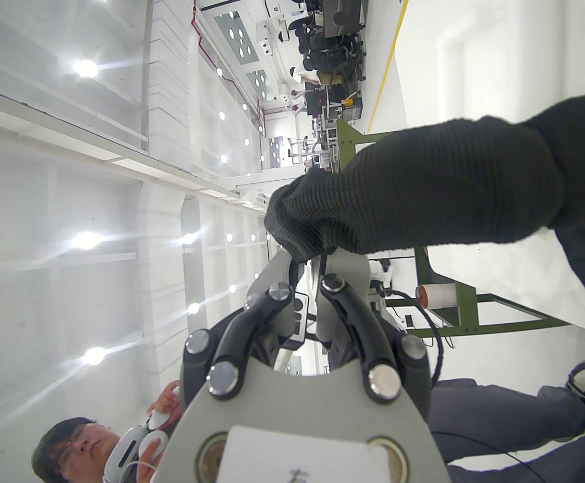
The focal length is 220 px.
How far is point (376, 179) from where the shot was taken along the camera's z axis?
10.8 centimetres

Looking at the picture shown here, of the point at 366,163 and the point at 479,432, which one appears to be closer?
the point at 366,163

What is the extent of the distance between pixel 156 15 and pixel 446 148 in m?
6.640

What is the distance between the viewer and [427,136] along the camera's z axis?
0.106 meters

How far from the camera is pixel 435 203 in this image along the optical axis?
10.6 cm

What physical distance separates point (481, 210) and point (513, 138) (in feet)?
0.116

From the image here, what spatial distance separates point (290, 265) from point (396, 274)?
350.5cm

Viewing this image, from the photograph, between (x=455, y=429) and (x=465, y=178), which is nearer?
(x=465, y=178)

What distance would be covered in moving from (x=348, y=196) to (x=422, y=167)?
0.036 meters

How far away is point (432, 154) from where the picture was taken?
10.3 centimetres

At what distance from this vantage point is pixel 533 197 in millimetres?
98

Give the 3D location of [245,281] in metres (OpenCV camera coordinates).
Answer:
(-1.717, 1.559, 6.797)

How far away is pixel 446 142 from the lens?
0.102m

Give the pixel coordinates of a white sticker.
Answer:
[299, 458]

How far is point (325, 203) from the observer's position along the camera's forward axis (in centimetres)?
11.4

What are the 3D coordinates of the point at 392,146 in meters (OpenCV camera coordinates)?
(0.045, -0.042, 0.109)

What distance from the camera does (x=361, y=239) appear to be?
0.383 ft
